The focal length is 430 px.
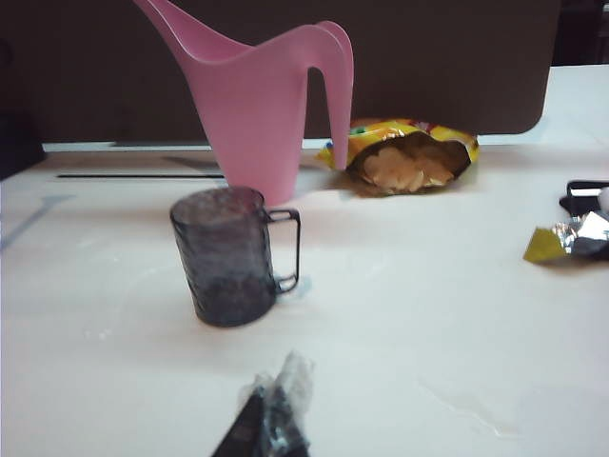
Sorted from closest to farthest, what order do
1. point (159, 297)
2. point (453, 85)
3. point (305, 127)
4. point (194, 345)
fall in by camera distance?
point (194, 345)
point (159, 297)
point (453, 85)
point (305, 127)

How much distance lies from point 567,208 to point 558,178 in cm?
9.9

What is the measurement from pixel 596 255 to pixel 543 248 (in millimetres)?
52

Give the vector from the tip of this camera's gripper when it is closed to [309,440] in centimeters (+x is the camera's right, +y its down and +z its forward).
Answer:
(0.9, 9.5, 17.4)

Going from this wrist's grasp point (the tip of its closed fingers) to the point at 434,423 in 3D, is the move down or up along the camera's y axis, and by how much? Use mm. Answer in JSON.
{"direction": "down", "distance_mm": 86}

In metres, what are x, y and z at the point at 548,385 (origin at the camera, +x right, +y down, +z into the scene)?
(0.160, 0.106, 0.292)

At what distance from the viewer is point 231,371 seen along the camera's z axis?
326mm

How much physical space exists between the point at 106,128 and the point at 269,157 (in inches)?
17.87

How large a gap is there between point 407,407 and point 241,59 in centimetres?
37.3

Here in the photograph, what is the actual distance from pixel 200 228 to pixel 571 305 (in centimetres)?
30.7

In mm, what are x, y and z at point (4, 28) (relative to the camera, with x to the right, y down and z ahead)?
(-535, -348, 752)

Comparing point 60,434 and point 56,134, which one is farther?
point 56,134

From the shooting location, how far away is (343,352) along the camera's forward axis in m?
0.333

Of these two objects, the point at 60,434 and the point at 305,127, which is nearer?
the point at 60,434

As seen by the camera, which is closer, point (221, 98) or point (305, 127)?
point (221, 98)

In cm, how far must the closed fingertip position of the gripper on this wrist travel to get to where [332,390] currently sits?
22.1

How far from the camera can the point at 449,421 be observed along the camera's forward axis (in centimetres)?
27.4

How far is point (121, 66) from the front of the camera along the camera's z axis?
753 millimetres

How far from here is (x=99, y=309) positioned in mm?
408

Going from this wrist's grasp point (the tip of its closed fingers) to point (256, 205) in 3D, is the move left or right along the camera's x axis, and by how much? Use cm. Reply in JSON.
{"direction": "left", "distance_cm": 3.5}

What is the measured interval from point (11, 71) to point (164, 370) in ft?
2.446

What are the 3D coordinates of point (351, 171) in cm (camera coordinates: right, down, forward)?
(6.0, -7.9, 61.9)

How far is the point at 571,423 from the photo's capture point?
0.265 m

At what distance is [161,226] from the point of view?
55.2 centimetres

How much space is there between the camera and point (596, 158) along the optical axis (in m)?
0.641

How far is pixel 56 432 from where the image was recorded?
291 mm

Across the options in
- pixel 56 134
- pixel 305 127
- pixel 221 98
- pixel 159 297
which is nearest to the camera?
pixel 159 297
